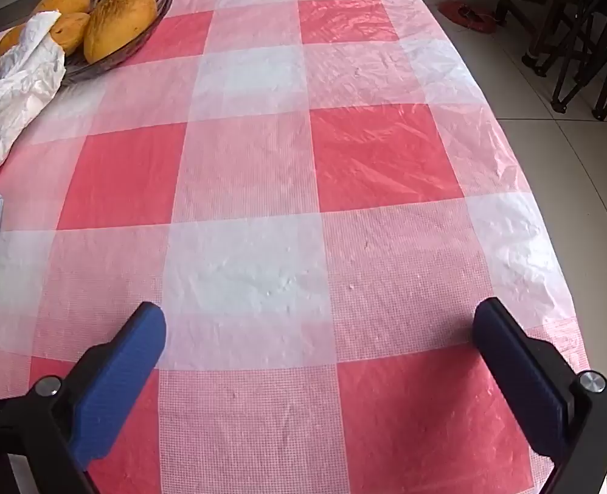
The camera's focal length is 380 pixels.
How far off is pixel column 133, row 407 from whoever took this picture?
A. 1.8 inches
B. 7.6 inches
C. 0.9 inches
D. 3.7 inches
D

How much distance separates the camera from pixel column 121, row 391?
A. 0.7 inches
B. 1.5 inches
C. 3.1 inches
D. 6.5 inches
C

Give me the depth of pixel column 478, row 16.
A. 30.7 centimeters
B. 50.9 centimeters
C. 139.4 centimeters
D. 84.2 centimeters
D

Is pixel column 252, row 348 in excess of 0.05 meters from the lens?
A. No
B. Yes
B

